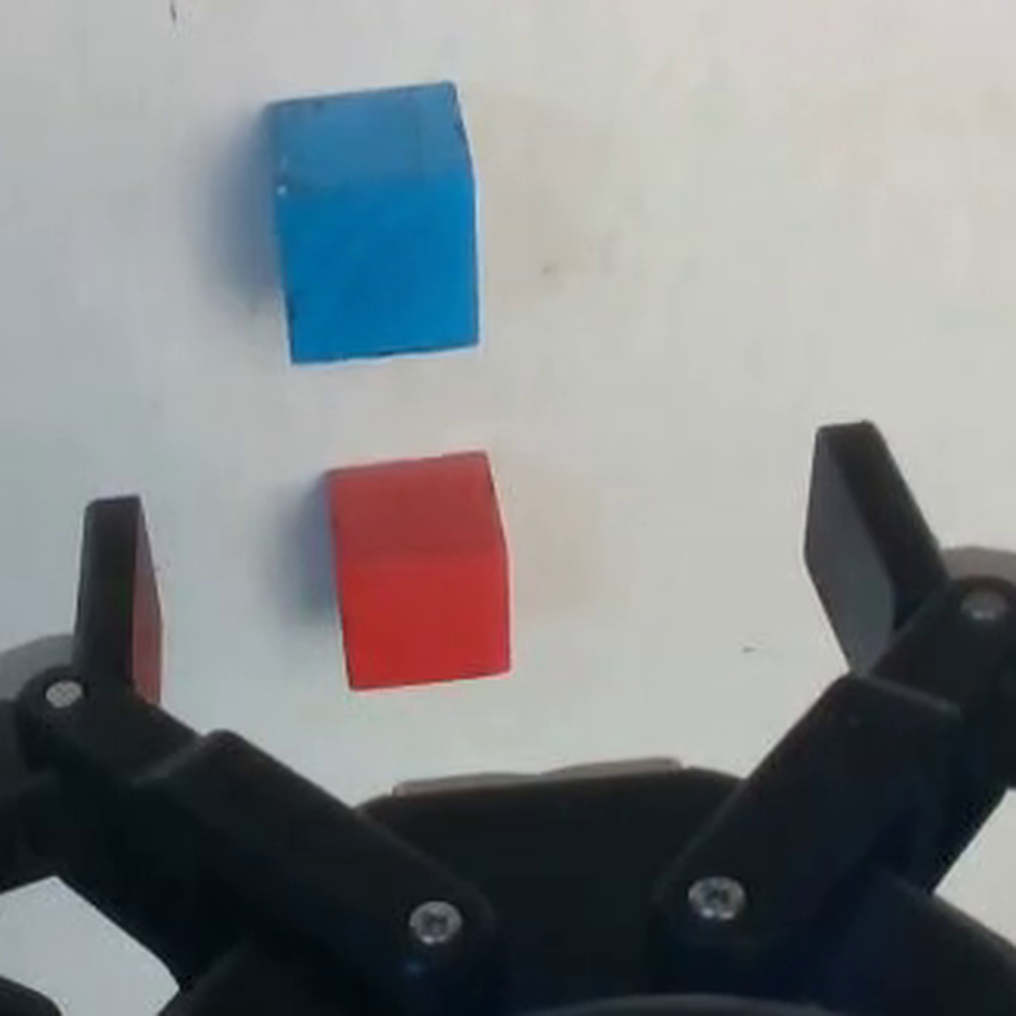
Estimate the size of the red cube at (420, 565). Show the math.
True size ~ 6.6 cm
Edge pixels: (409, 462), (434, 680)
Size in pixels = sqrt((434 - 409)**2 + (680 - 462)**2) = 219 px
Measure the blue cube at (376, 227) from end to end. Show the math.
True size ~ 6.5 cm
Edge pixels: (362, 95), (391, 353)
Size in pixels = sqrt((391 - 362)**2 + (353 - 95)**2) = 260 px
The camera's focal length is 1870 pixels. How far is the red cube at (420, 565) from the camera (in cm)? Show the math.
Depth = focal length * true size / size in pixels = 1870 * 6.6 / 219 = 56.4 cm
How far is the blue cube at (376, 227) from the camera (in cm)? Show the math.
Depth = focal length * true size / size in pixels = 1870 * 6.5 / 260 = 46.8 cm
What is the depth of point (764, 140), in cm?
50.0
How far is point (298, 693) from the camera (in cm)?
63.5
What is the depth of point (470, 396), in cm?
55.3
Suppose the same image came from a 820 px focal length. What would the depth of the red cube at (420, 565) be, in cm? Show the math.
Depth = focal length * true size / size in pixels = 820 * 6.6 / 219 = 24.7 cm
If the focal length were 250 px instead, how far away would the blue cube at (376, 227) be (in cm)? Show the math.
Depth = focal length * true size / size in pixels = 250 * 6.5 / 260 = 6.2 cm
